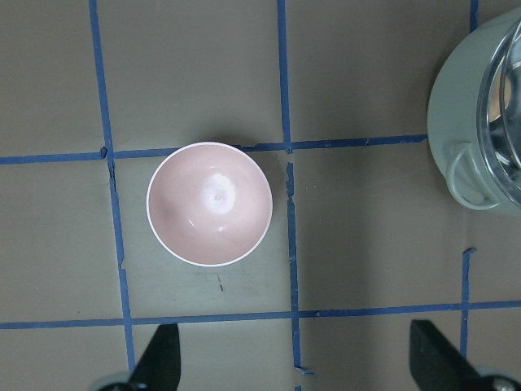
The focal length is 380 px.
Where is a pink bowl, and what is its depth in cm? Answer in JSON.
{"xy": [208, 195], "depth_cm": 50.3}
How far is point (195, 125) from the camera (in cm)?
49.7
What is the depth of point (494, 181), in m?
0.377
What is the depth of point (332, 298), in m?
0.528
